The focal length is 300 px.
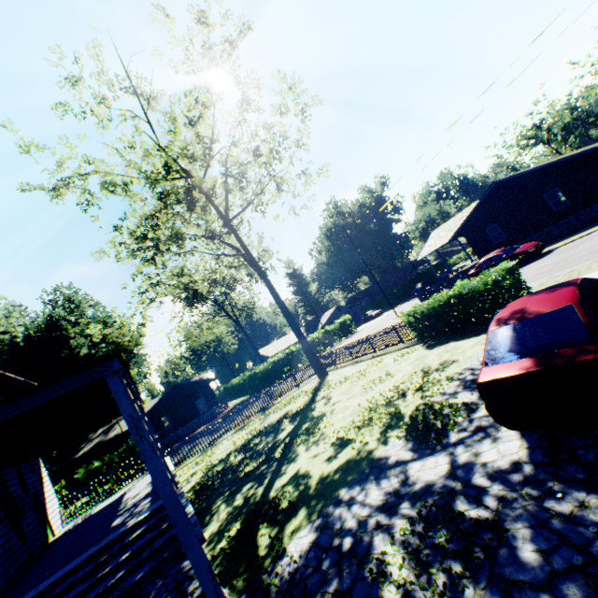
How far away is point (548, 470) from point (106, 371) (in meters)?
6.70

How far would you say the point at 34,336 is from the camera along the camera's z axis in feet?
164

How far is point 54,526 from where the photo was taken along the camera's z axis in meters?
13.5

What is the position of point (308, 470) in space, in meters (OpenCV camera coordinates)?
(0.26, 4.57, 7.97)

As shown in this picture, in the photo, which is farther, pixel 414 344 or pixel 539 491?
pixel 414 344

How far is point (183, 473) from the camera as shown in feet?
53.4

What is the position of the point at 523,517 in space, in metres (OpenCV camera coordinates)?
(2.63, 2.55, 3.50)

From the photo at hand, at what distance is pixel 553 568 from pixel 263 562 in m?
4.46

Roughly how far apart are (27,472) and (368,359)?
58.4ft

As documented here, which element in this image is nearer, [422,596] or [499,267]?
[422,596]

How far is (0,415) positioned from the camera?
14.3 ft

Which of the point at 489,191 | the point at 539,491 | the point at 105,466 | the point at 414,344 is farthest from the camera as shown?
the point at 105,466

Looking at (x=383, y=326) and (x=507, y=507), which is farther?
(x=383, y=326)

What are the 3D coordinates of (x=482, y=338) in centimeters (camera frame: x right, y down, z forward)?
(644, 139, 1048)

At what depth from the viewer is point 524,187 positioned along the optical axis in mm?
24812

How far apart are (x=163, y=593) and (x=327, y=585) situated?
4286 mm

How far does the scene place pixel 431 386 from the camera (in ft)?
28.9

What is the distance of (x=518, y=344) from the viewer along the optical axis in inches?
185

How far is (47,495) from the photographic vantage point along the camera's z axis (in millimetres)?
14148

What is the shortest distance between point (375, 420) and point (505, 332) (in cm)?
483

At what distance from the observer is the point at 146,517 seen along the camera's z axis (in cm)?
853

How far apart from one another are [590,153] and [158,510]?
34527 millimetres

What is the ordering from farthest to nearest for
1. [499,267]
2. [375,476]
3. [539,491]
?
[499,267] → [375,476] → [539,491]
